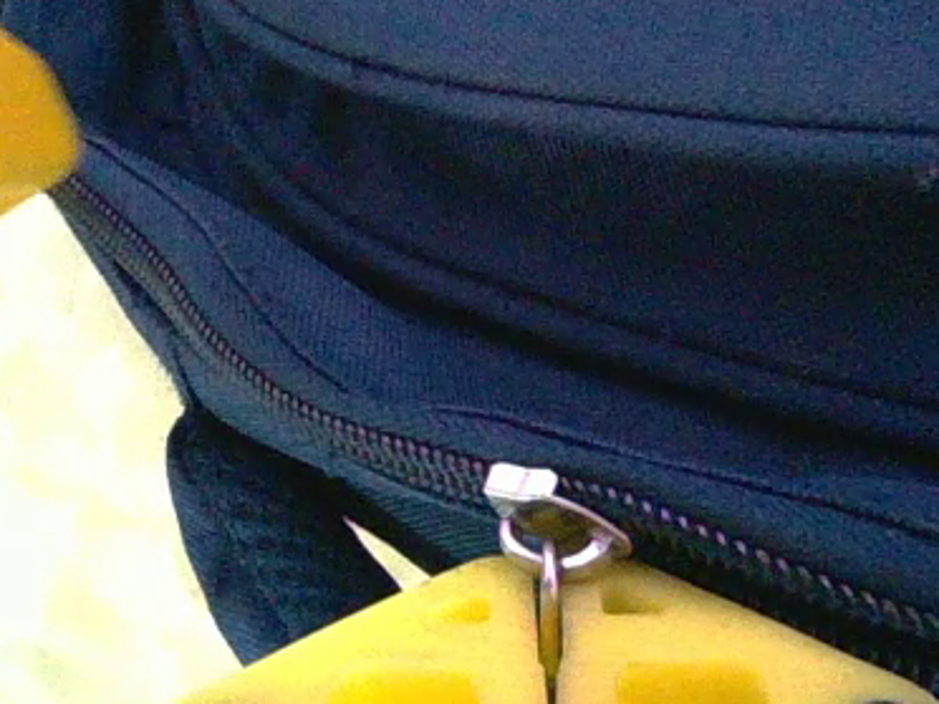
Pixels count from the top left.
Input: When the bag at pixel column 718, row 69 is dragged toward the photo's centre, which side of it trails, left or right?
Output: right
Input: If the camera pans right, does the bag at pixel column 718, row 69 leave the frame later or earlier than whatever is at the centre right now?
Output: later
